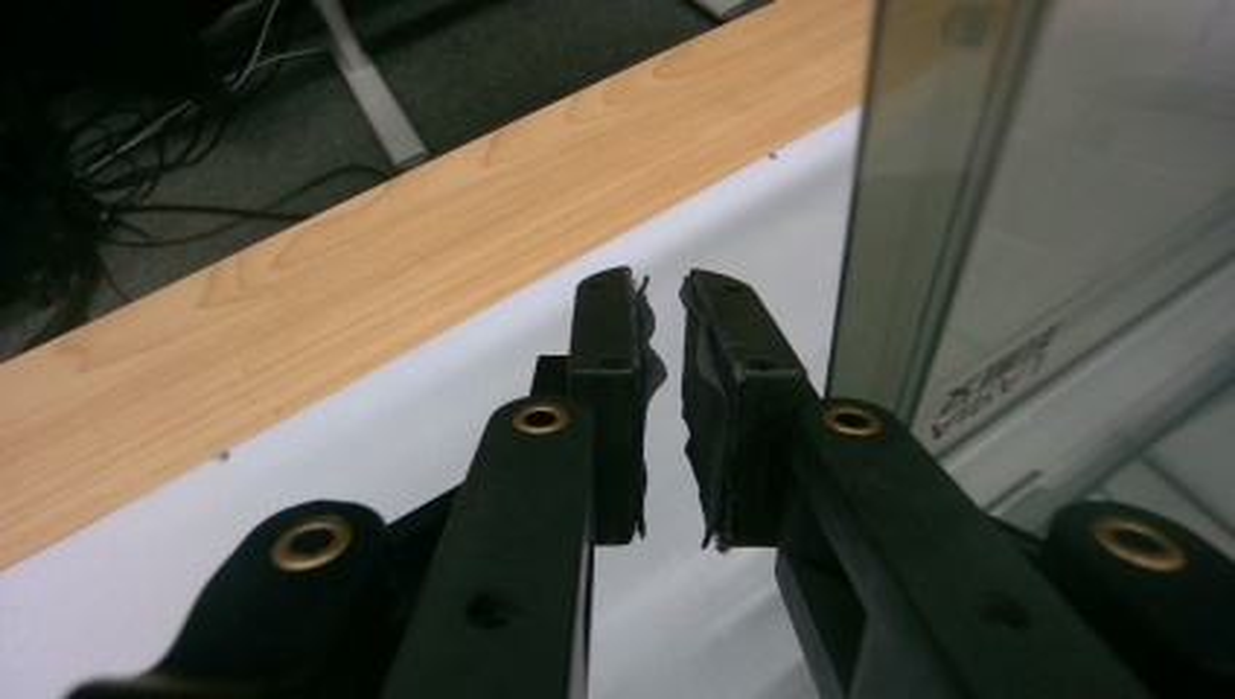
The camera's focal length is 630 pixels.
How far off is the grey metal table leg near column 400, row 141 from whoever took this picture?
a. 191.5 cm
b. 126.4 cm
b
